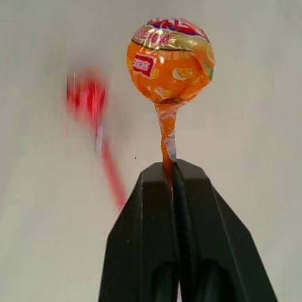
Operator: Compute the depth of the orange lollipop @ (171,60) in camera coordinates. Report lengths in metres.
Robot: ~0.091 m.
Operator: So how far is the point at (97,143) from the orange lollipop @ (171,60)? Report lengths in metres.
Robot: ~0.101 m.
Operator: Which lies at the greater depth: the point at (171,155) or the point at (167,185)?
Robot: The point at (171,155).
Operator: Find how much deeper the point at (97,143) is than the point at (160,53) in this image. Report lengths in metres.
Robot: ~0.089 m.
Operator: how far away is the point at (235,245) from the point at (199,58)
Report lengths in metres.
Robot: ~0.060 m.
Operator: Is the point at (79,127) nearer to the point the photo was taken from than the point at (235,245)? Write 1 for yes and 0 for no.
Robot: 0
